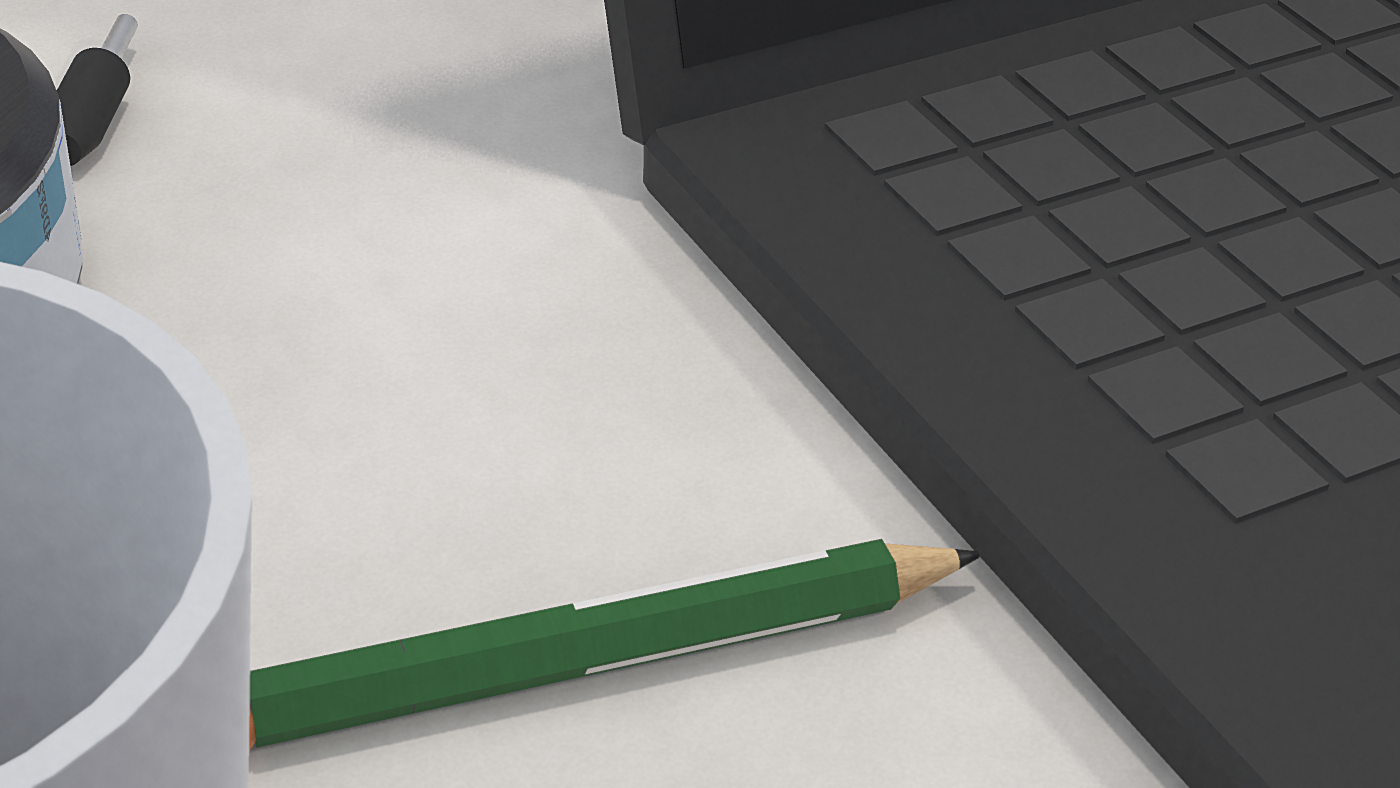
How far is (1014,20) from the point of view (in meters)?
0.440

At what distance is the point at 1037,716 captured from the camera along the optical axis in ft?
1.071

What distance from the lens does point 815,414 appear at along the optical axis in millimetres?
375

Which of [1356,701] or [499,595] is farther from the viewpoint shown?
[499,595]

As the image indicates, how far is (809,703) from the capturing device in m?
0.327

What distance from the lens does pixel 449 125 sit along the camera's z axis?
17.13 inches

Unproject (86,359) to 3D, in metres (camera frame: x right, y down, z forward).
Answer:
(-0.051, -0.003, 0.208)

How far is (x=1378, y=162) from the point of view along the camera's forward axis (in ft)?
1.343

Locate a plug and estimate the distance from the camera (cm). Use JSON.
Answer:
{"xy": [95, 89], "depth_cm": 42.4}

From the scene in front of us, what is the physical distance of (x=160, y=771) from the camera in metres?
0.177

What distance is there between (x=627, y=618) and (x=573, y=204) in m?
0.111

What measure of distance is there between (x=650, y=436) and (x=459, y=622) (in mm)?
48

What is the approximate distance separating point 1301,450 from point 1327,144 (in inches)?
3.18

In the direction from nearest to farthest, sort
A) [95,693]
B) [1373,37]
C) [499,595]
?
1. [95,693]
2. [499,595]
3. [1373,37]

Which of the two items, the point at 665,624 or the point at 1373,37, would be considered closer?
the point at 665,624

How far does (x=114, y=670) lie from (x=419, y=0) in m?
0.263

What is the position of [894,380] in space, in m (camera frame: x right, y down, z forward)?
(0.028, -0.002, 0.362)

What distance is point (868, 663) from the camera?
33.3 centimetres
